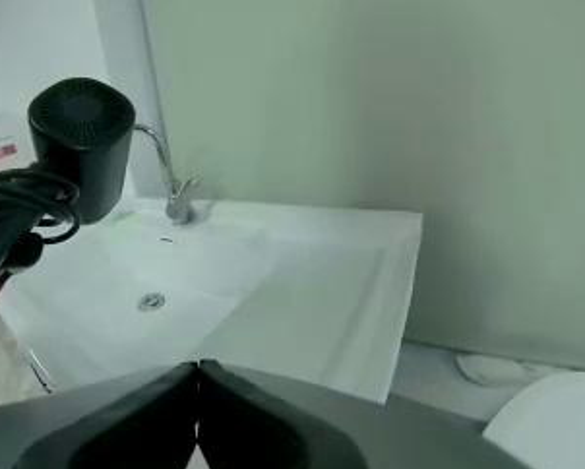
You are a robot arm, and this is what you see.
The hair dryer at x=84, y=142 sits 13.9 cm from the camera.
The spot at pixel x=245, y=18 lies at roughly 57.9 cm from the camera.
Relative to the camera, the spot at pixel x=109, y=70 sits at a depth of 63.3 cm.
The camera is separated from the spot at pixel x=390, y=363 by 28.5 cm.
From the camera's viewpoint, the closer of the spot at pixel x=186, y=235 and the spot at pixel x=281, y=361 is the spot at pixel x=281, y=361.
In this image, the depth of the spot at pixel x=421, y=270 is roughly 66.5 cm.
The distance between the lens and the spot at pixel x=400, y=154 is 58.9 cm.
